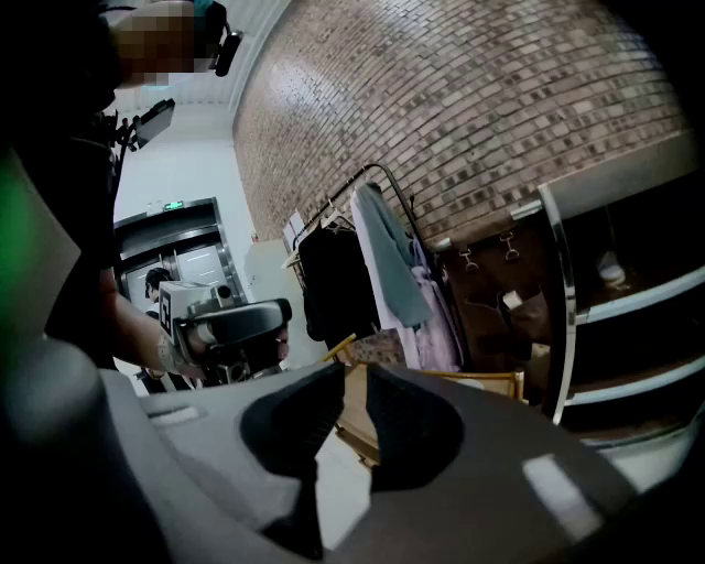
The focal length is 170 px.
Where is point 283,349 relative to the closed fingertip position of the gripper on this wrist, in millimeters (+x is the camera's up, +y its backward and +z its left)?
(-27, -75, 77)

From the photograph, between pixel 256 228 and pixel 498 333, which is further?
pixel 256 228

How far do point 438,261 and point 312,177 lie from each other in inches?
48.33

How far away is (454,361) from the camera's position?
0.54m

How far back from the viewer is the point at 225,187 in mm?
2135

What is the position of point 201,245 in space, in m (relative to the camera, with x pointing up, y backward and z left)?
(0.576, -2.002, 2.361)

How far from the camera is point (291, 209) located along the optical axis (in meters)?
1.60

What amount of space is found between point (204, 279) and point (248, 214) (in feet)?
4.09

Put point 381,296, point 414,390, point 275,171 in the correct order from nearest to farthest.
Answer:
point 414,390 < point 381,296 < point 275,171

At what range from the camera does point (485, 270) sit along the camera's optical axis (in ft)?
1.16

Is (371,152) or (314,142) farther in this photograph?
(314,142)

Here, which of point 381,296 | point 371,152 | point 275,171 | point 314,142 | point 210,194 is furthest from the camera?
point 210,194

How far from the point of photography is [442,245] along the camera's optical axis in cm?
40.8

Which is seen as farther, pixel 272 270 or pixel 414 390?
pixel 272 270

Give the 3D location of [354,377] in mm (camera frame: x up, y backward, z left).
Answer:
(-418, -676, 1)

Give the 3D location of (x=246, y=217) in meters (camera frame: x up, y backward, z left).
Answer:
(1.066, -2.356, 1.773)

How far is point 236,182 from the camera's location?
2254 mm

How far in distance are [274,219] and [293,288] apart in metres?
0.90

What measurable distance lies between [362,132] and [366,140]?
0.209 ft

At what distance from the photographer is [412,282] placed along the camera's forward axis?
494 millimetres

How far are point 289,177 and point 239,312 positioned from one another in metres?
1.77

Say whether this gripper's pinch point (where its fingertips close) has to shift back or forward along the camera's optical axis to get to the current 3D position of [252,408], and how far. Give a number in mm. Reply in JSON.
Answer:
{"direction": "back", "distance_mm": 61}

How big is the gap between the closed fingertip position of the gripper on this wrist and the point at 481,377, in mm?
494

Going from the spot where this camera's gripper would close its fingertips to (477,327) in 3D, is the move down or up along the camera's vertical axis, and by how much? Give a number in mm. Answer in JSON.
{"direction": "down", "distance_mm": 76}

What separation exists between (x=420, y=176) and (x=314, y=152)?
0.92 m

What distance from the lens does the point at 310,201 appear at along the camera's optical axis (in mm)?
1362

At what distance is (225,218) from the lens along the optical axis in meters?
2.13
